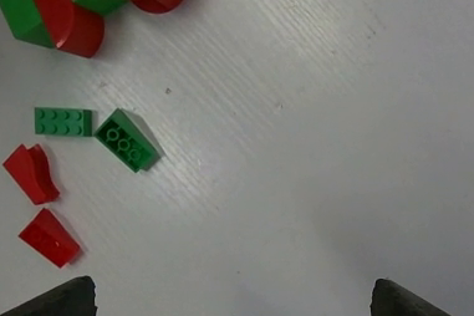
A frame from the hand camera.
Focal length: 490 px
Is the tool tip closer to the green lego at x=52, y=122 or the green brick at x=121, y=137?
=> The green brick.
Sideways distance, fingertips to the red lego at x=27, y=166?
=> Left 12.5 cm.
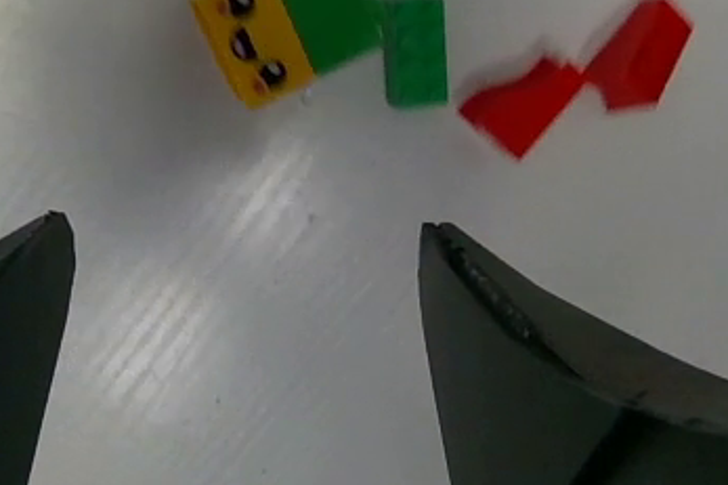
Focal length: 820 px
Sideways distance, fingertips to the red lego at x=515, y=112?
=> Right 7.4 cm.
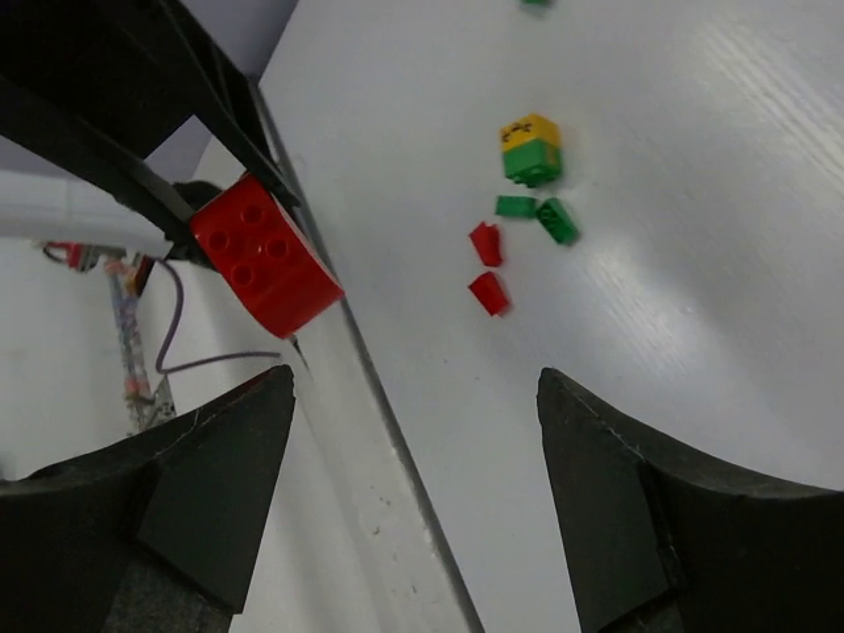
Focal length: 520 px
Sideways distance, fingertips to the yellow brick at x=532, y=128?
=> Right 7.4 cm.
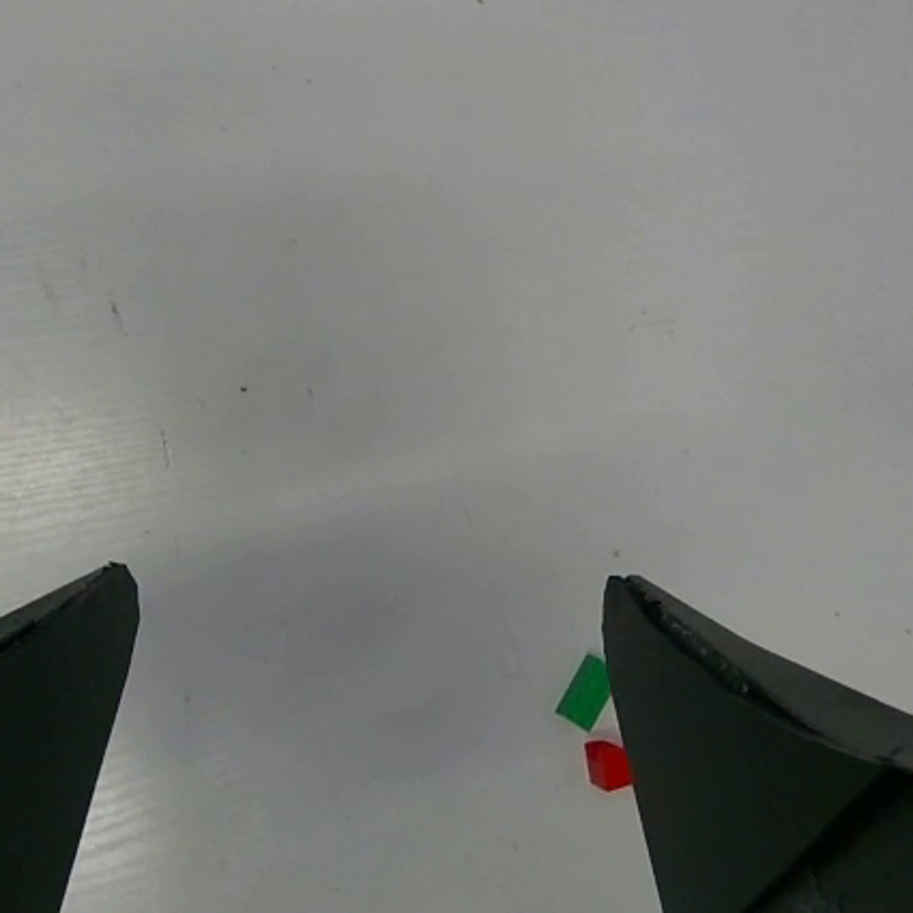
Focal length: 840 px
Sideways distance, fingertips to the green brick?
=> Right 9.0 cm.
